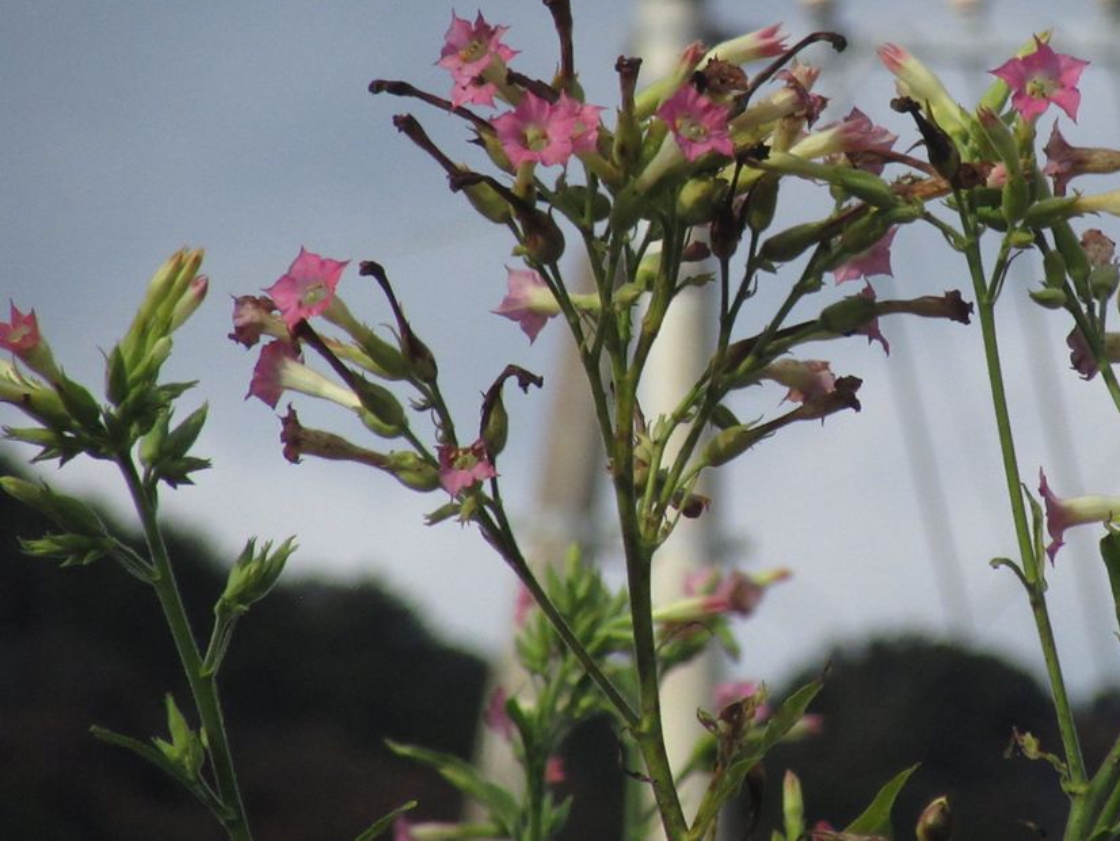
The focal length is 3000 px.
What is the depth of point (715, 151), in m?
0.864
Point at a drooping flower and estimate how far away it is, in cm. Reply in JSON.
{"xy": [1113, 513], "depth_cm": 92.3}
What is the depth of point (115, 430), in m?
0.910
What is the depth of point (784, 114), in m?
0.887
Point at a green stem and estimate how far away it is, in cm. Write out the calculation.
Location: (1023, 521)
Opposite edges: (963, 217), (1081, 833)
Size in pixels = √((1081 − 963)² + (833 − 217)²) = 627 px
Actual size ≈ 17.8 cm
Distance = focal length × actual size / size in pixels = 3000 × 17.8 / 627 = 85.2 cm
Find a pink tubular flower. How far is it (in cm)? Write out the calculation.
Location: (294, 379)
Opposite edges: (254, 364), (361, 404)
Size in pixels = √((361 − 254)² + (404 − 364)²) = 114 px
Actual size ≈ 3.7 cm
Distance = focal length × actual size / size in pixels = 3000 × 3.7 / 114 = 97.4 cm
